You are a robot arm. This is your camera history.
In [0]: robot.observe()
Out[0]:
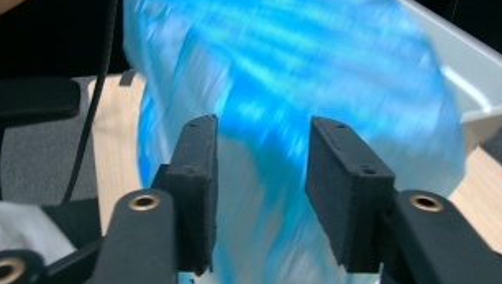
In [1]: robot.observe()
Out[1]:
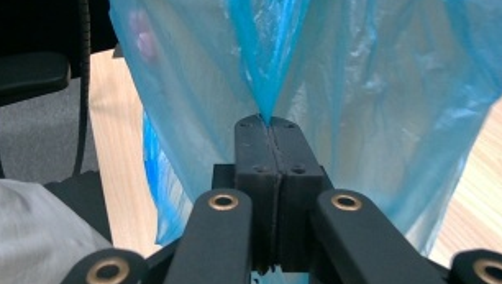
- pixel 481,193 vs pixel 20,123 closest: pixel 481,193
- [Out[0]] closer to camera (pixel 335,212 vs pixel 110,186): pixel 335,212
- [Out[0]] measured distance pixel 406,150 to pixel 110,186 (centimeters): 41.3
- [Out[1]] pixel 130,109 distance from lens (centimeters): 49.5
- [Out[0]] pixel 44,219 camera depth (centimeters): 46.1
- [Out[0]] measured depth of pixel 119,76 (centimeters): 62.9
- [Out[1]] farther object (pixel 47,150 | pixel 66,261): pixel 47,150
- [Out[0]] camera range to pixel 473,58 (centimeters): 20.3
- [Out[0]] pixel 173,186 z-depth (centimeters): 7.4
